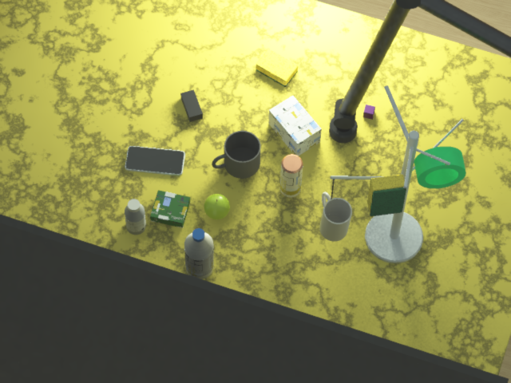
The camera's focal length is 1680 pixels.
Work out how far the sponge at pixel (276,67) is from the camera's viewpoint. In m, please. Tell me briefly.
Approximately 4.37 m.
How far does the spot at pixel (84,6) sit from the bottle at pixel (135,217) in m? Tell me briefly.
0.70 m or so.
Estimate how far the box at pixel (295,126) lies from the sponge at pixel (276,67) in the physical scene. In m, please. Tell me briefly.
I get 0.21 m.
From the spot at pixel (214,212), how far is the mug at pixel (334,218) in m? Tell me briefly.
About 0.31 m.
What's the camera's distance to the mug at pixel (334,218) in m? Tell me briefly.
I'd say 4.04 m.
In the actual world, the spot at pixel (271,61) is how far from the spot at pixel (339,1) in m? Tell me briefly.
roughly 1.18 m
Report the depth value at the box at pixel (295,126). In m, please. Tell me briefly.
Estimated at 4.25 m.
